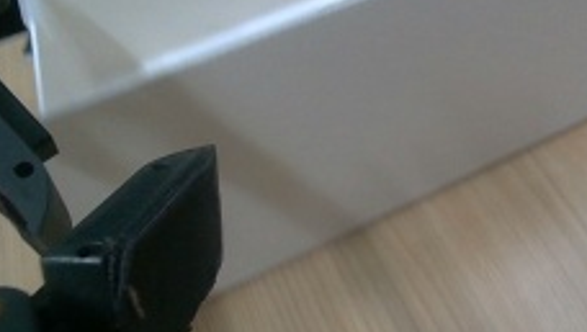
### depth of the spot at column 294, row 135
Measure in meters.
0.234

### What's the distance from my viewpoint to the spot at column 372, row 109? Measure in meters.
0.239

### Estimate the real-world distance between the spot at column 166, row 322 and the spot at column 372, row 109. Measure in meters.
0.177

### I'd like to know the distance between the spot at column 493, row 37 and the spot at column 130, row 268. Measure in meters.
0.210

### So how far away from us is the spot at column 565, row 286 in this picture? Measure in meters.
0.257

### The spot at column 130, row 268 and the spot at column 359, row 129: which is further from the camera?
spot at column 359, row 129

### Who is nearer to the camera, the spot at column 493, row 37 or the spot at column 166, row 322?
spot at column 166, row 322

